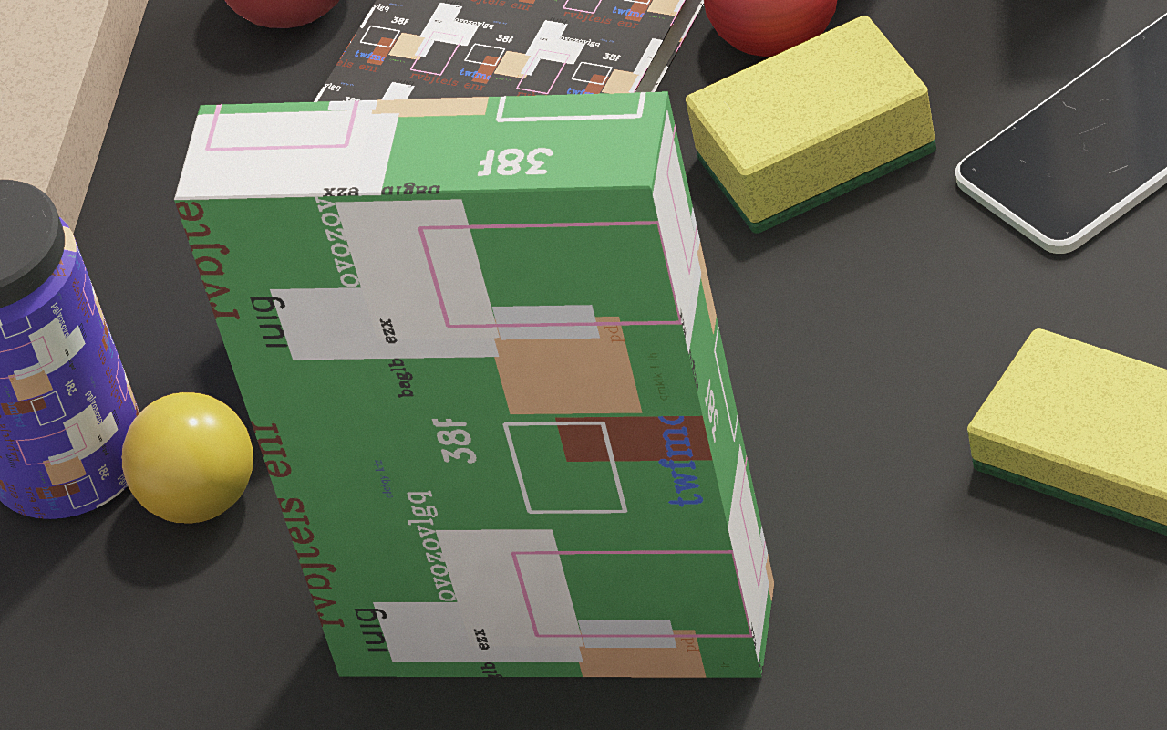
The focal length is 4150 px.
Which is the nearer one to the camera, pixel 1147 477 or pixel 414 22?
pixel 1147 477

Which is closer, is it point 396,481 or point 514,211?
point 514,211

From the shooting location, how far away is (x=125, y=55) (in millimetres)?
2021

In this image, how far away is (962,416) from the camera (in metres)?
1.781

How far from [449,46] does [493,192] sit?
1.540 feet

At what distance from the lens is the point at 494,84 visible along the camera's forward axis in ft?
6.379

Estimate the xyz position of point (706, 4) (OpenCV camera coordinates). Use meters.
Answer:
(0.057, -0.168, 1.932)

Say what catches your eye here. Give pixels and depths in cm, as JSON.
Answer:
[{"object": "sponge", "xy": [811, 123], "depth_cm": 185.9}]

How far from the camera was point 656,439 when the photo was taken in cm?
159.9

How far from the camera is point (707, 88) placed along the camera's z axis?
188.5cm

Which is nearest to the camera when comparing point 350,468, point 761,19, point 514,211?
point 514,211

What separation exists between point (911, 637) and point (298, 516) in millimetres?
257

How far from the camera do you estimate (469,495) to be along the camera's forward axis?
1.640 meters

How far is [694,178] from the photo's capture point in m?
1.906

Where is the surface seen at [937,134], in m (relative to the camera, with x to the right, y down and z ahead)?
(0.162, -0.105, 1.898)

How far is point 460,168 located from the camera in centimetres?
151.8

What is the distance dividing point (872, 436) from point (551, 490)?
20.5cm

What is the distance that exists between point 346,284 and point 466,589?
18.2 centimetres
